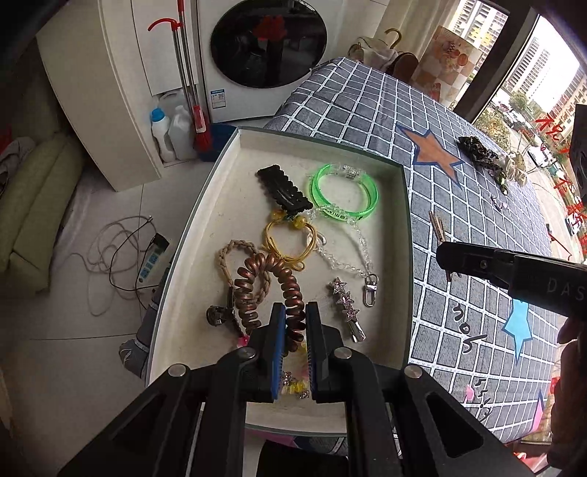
**Question:** How much distance lies between the point at (191, 241) and the point at (429, 246), point to point in cm?
**Answer:** 27.0

**Question:** For this image, determine the depth of the point at (398, 209). Measure in cm.
**Answer:** 23.7

**Question:** distance from camera to the point at (135, 351) in cm?
**Answer:** 16.5

**Question:** What's the camera's distance to the point at (255, 115) in cm?
**Answer:** 102.8

**Question:** Tell me the distance from the viewpoint to the point at (429, 246). Measure in cm.
**Answer:** 24.9

**Question:** So how far is the point at (271, 116) from the point at (398, 209) in cm?
**Answer:** 111.0

**Question:** Does the point at (191, 241) fall at a range of less than 40 centimetres from the camera? Write 1 for yes and 0 for no.
**Answer:** 1

